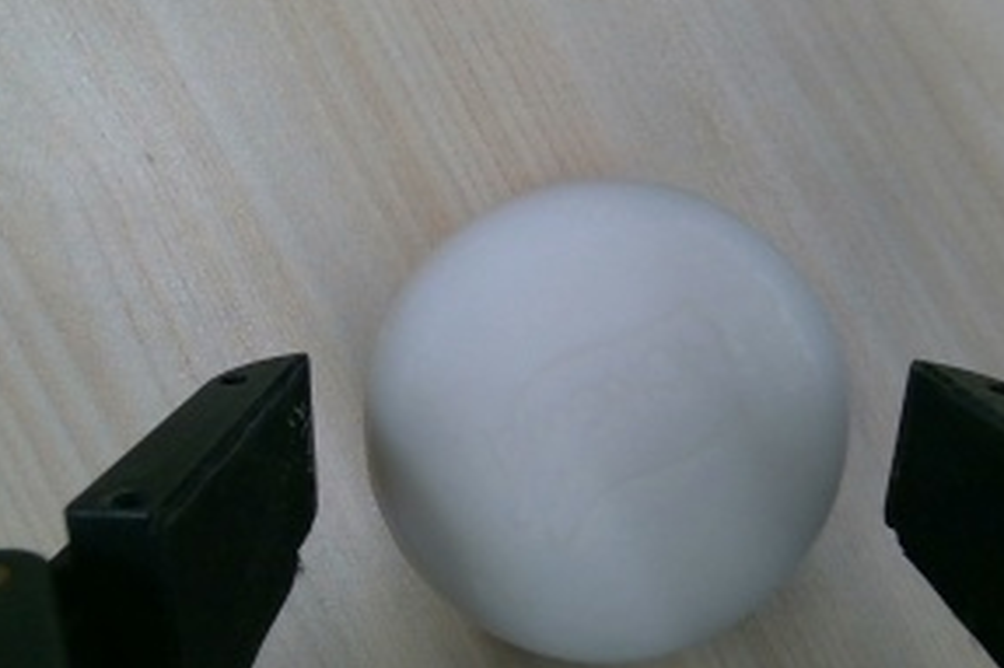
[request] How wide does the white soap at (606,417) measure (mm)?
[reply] The white soap at (606,417): about 63 millimeters.
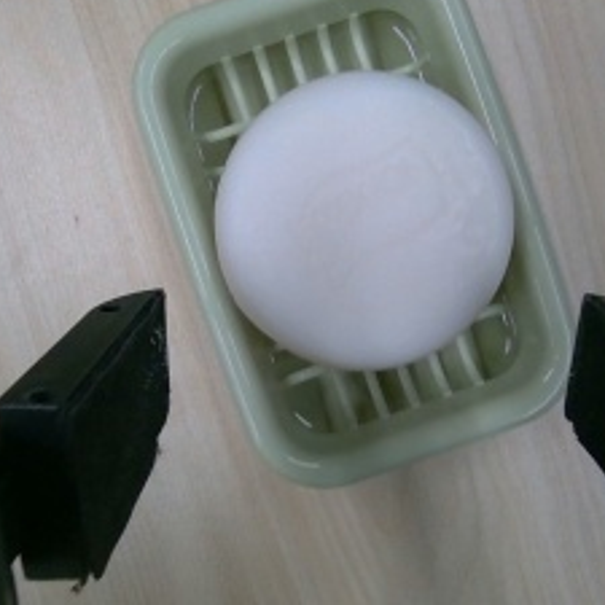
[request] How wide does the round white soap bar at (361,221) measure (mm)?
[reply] The round white soap bar at (361,221): about 62 millimeters.
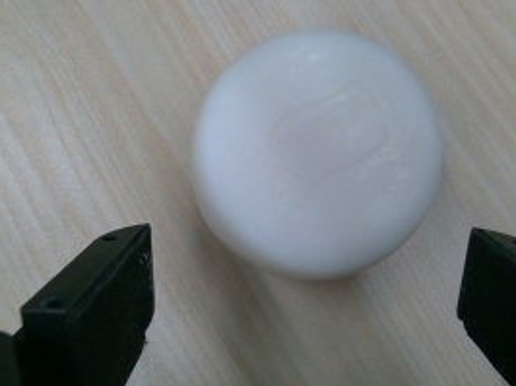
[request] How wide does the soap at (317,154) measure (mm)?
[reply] The soap at (317,154): about 63 millimeters.
